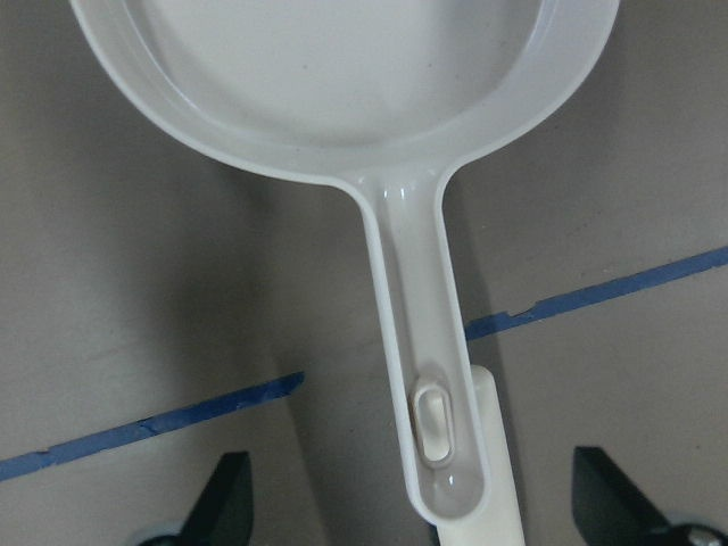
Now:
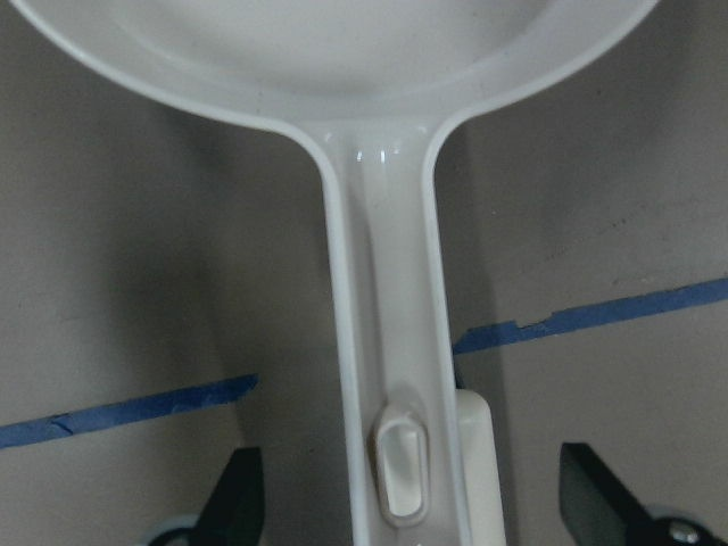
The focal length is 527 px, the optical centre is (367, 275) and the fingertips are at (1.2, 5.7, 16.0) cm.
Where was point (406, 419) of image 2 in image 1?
[434, 385]
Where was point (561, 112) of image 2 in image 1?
[528, 144]
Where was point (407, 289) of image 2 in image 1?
[432, 290]
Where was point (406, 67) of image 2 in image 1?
[407, 119]
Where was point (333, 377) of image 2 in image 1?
[365, 369]
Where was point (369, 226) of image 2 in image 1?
[395, 246]
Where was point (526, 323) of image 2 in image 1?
[515, 313]
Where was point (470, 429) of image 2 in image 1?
[480, 393]
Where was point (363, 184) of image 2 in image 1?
[389, 215]
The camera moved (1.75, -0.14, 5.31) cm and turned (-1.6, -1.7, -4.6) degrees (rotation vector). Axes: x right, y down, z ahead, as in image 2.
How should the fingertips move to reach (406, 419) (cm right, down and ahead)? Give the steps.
Match in image 1: (434, 385)
Lens distortion: small
With the camera's turn undone = (434, 385) rotated by (1.6, 1.7, 4.6) degrees = (441, 376)
Disparity in y = 376 - 419 = -43 px
Pixels from centre = 376 - 275 = 101 px
Depth = (focal length * move down - pixels from centre * move ahead) / disparity = (527 * (-0.14) - 101 * 5.31) / (-43) = (-73.78 - 536.31) / (-43) = -610.09 / (-43) = 14.2 cm
Right of the camera = (x - centre x) * depth / focal length = (406 - 367) * 14.2 / 527 = 1.1 cm
Down from the camera = (y - centre y) * depth / focal length = (419 - 275) * 14.2 / 527 = 3.9 cm
From the fingertips = (right, down, depth) - fingertips = (1.1, 3.9, 14.2) - (1.2, 5.7, 16.0) = (-0.1, -1.8, -1.8) cm
If I closed now, would that point be between the fingertips? no
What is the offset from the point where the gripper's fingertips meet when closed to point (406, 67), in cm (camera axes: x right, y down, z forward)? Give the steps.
Match in image 1: (407, 119)
Lens distortion: small
With the camera's turn undone = (407, 119) rotated by (1.6, 1.7, 4.6) degrees = (436, 107)
Disparity in y = 107 - 67 = 40 px
Pixels from centre = 107 - 275 = -168 px
Depth = (focal length * move down - pixels from centre * move ahead) / disparity = (527 * (-0.14) - (-168) * 5.31) / 40 = (-73.78 - (-892.08)) / 40 = 818.3 / 40 = 20.5 cm
Right of the camera = (x - centre x) * depth / focal length = (406 - 367) * 20.5 / 527 = 1.5 cm
Down from the camera = (y - centre y) * depth / focal length = (67 - 275) * 20.5 / 527 = -8.1 cm
From the fingertips = (right, down, depth) - fingertips = (1.5, -8.1, 20.5) - (1.2, 5.7, 16.0) = (0.3, -13.8, 4.5) cm
If I closed now, would that point be between the fingertips? no
